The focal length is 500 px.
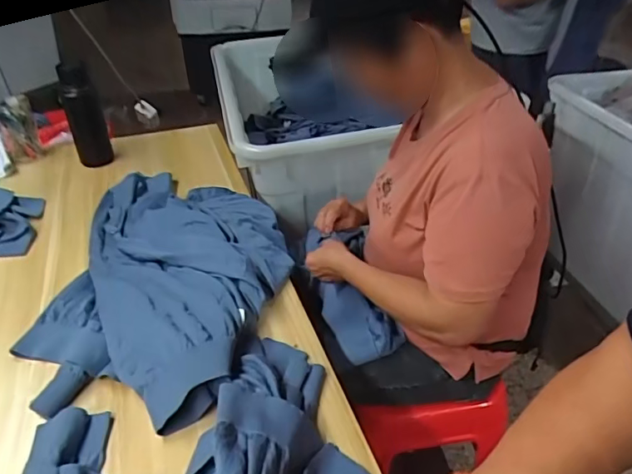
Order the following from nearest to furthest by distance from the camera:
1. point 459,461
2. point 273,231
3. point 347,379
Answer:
point 347,379 < point 273,231 < point 459,461

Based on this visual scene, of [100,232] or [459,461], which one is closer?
[100,232]

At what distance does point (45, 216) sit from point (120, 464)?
0.618 m

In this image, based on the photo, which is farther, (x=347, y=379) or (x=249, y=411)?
(x=347, y=379)

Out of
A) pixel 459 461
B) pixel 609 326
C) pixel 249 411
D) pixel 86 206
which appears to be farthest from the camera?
pixel 609 326

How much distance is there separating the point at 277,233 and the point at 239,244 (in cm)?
9.7

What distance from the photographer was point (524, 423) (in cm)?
35.1

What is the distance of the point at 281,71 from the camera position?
1.366 meters

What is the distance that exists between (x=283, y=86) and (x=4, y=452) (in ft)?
3.804

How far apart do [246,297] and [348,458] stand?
284 millimetres

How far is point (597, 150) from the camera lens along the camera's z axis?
4.840 ft

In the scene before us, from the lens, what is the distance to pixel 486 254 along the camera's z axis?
0.653m

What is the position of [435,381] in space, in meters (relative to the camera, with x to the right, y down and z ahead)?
(0.203, 0.245, 0.853)

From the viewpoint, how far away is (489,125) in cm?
66.5

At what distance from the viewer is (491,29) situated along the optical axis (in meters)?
1.635

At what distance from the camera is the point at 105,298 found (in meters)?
0.784

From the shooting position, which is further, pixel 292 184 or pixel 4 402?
pixel 292 184

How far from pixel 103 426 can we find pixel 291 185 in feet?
2.244

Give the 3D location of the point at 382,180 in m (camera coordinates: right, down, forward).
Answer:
(0.115, -0.098, 0.864)

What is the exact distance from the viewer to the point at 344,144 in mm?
1108

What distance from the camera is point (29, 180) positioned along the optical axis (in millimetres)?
1142

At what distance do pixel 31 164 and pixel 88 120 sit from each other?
221 millimetres

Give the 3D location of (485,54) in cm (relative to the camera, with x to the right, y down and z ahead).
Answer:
(54.2, -58.5, 161.0)
